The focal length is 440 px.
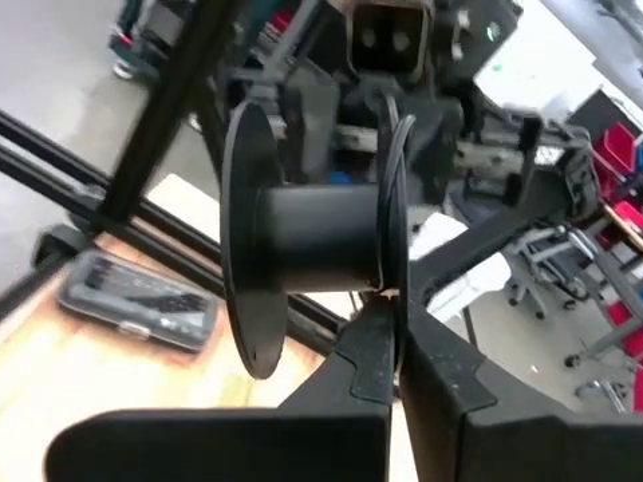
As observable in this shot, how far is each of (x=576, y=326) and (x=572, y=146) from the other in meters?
4.059

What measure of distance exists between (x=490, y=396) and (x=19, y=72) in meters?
2.298

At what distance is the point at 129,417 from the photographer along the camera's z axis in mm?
36

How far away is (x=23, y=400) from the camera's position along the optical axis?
37.3 cm

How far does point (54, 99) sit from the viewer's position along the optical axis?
1.865 m

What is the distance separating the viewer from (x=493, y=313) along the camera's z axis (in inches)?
119.40

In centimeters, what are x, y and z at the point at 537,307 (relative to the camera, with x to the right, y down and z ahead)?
(185.1, 56.6, 355.2)

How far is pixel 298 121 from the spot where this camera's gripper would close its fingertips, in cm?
15.2

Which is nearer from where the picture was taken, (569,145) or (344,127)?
(344,127)

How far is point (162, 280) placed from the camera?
1.674 feet

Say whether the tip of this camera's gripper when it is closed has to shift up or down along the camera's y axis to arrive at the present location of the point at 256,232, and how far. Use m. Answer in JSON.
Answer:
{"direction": "up", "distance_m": 0.021}

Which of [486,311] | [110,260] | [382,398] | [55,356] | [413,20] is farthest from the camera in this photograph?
[486,311]

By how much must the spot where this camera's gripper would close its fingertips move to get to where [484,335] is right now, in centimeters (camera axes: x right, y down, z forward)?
(104.2, 59.5, 262.6)

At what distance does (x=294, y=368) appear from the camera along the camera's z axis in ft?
1.844

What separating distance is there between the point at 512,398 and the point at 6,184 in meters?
1.740

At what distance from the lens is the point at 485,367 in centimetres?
6.8

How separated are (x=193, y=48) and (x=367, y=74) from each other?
252mm

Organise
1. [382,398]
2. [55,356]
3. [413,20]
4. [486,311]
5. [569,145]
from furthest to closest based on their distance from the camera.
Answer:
[486,311], [569,145], [55,356], [413,20], [382,398]

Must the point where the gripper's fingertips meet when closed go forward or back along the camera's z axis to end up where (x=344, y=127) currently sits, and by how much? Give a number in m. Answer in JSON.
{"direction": "forward", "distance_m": 0.131}

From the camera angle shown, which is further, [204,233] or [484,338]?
[484,338]

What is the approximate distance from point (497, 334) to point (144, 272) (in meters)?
2.794

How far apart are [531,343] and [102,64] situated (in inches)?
126.18

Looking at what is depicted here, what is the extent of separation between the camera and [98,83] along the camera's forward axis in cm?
212.6

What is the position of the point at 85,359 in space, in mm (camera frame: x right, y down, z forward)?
(-222, 112, 424)

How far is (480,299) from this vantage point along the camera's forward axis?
121.40 inches

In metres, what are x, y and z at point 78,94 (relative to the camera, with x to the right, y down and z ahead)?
(-1.064, -0.645, 1.978)

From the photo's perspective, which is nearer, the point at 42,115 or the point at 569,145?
the point at 569,145
